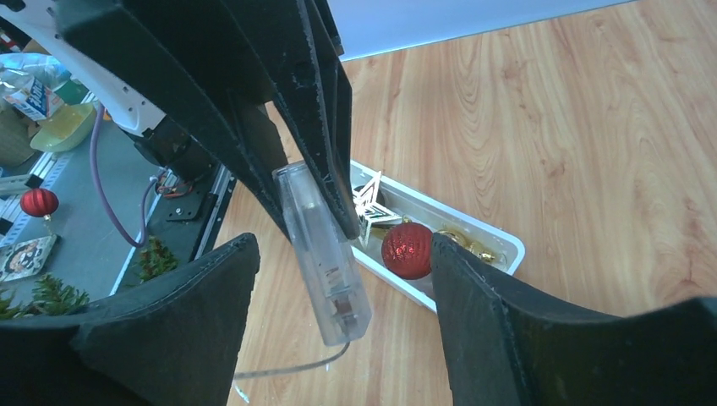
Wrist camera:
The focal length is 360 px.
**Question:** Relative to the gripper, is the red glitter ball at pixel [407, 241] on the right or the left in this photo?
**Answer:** Right

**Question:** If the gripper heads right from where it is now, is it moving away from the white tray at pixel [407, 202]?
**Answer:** No

